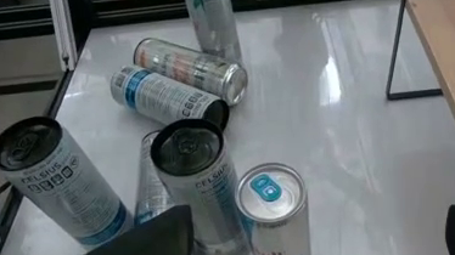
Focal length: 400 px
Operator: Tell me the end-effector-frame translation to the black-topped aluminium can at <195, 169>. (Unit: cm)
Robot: 7.3 centimetres to the left; 4.6 centimetres down; 16.0 centimetres forward
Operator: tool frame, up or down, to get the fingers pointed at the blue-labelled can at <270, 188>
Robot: down
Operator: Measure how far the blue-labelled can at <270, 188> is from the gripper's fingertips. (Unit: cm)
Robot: 17.8 centimetres
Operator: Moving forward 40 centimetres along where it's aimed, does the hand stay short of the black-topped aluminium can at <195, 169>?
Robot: no
